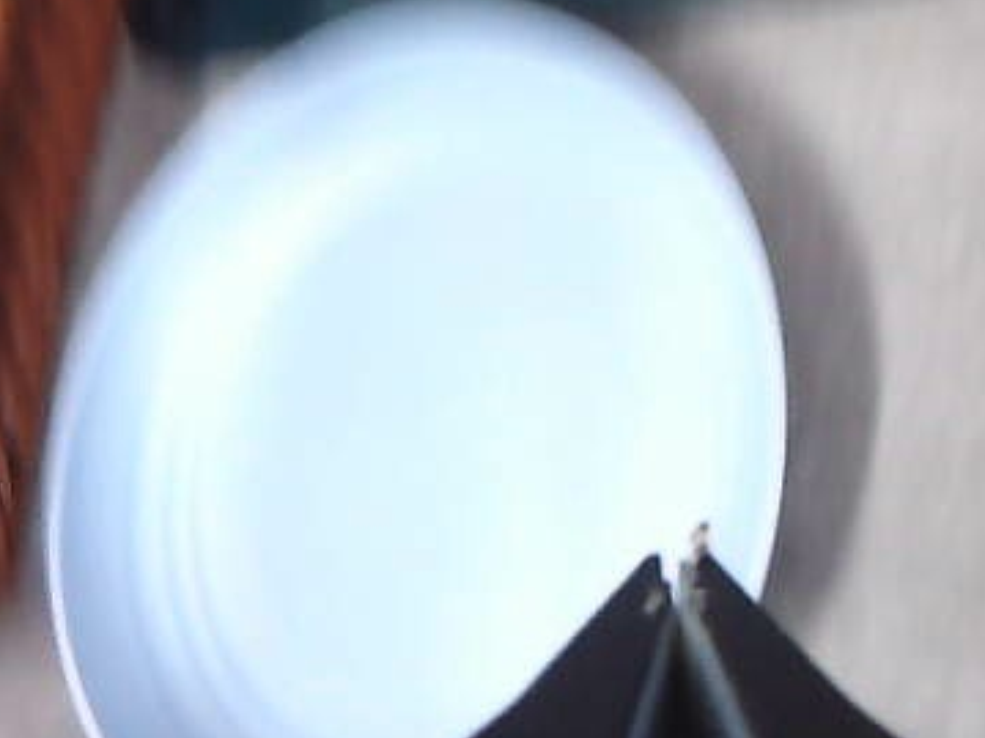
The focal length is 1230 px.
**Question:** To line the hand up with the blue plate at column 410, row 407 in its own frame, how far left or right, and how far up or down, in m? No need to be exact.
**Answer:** You'd move 0.06 m left and 0.05 m down.

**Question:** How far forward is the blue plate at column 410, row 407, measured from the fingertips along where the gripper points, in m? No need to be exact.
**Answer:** Estimated 0.17 m.

